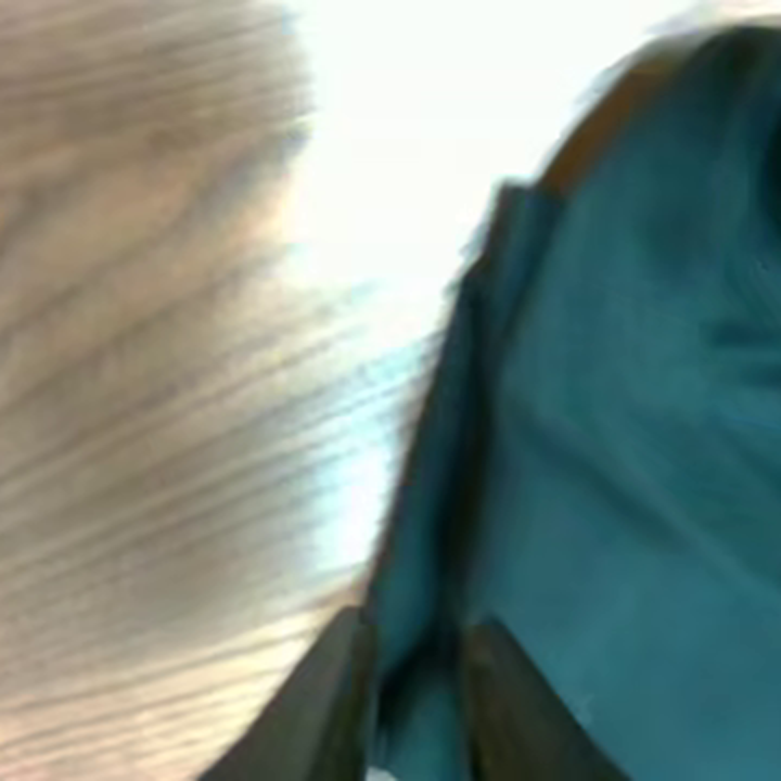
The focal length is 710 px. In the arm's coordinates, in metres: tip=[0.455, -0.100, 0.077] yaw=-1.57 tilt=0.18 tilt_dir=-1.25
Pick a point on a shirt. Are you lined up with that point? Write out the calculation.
Shirt: pixel (747, 434)
Spot straight below the gripper: (361, 399)
Gap right in the image ≈ 0.102 m
Gap up in the image ≈ -0.015 m
Image right, in the arm's axes = (cos(yaw), sin(yaw)) = (cos(-1.57), sin(-1.57)) = (0.001, -1.000)
Image up, in the arm's axes = (-sin(yaw), cos(yaw)) = (1.000, 0.001)
Move = gap right × image right + gap up × image up = 0.102 × (0.001, -1.000) + (-0.015) × (1.000, 0.001) = (-0.015, -0.102) m
Goal = tip + move = (0.455, -0.100) + (-0.015, -0.102) = (0.440, -0.202) m
Length of the move = √((-0.015)² + (-0.102)²) = 0.103 m
Lined up (within 0.02 m)? 0.103 ≥ 0.02, so no
